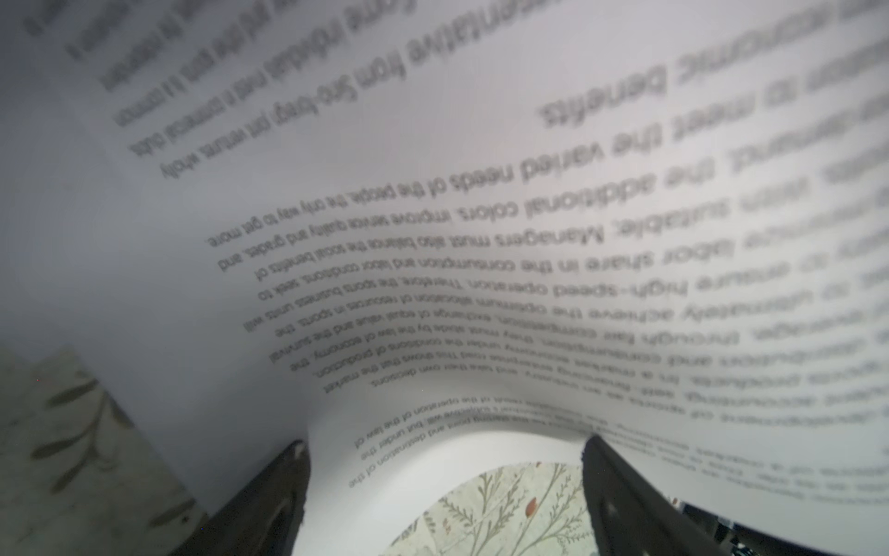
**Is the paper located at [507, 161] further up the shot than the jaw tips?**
Yep.

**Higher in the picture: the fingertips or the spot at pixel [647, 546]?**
The fingertips.

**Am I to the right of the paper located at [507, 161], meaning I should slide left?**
Nope.

